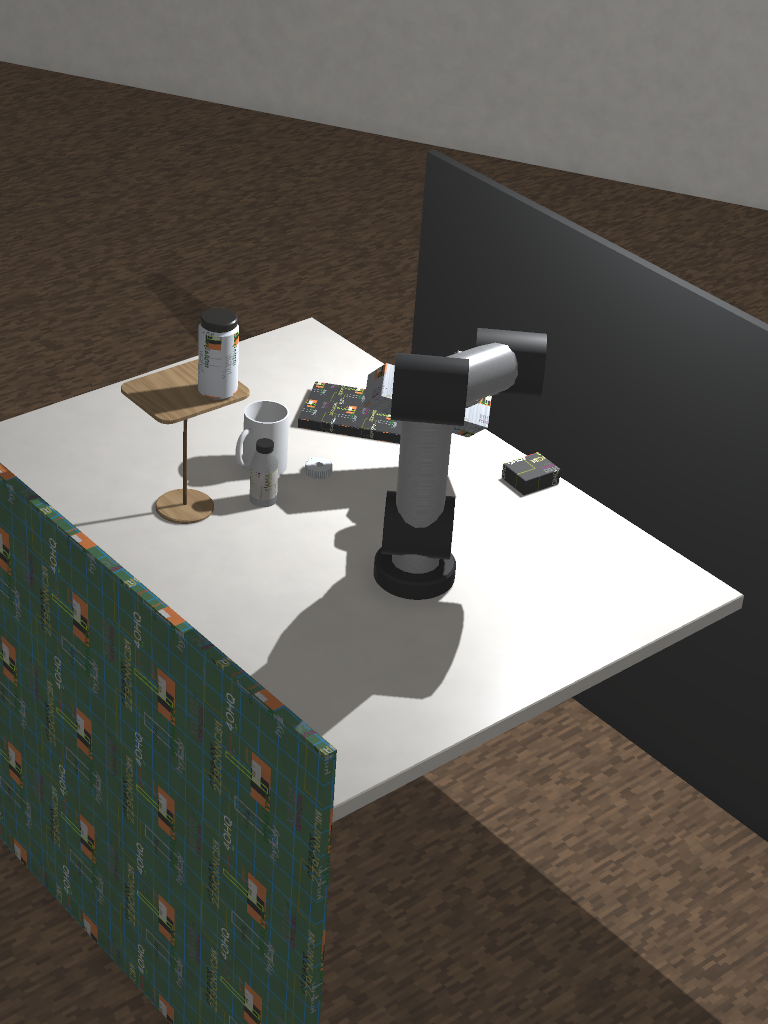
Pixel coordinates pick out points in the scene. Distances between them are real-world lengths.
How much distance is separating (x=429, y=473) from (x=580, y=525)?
447 mm

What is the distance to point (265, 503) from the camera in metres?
3.334

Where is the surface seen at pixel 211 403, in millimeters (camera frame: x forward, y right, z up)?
(3156, -280, 176)

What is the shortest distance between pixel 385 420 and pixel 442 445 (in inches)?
23.62

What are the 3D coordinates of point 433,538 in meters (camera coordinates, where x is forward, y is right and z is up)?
(3.091, 0.079, -0.042)

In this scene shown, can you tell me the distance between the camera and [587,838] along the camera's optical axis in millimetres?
3783

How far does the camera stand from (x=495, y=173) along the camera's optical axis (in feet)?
20.943

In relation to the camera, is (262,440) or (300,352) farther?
(300,352)

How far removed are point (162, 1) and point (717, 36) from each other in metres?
1.892

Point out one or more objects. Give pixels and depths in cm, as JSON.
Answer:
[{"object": "bottle", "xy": [264, 474], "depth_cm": 330.0}, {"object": "gear", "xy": [318, 468], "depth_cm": 342.3}]

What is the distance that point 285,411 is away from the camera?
3.405 meters

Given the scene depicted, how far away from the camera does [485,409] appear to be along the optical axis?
3367 millimetres

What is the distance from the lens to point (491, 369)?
2997 mm

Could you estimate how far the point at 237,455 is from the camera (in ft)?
11.043

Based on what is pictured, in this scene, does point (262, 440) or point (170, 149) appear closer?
point (262, 440)

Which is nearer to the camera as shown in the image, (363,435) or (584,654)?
(584,654)

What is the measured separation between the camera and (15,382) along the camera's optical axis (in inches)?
200.19

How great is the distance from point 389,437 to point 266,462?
32.3cm
